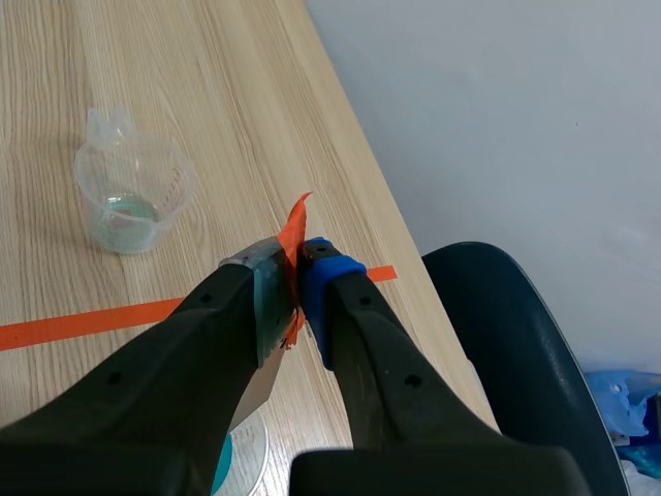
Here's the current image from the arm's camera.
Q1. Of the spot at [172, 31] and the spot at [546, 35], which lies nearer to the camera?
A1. the spot at [172, 31]

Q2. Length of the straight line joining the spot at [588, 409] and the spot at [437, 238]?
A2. 0.814 meters

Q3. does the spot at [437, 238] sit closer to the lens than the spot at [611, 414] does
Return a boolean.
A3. true

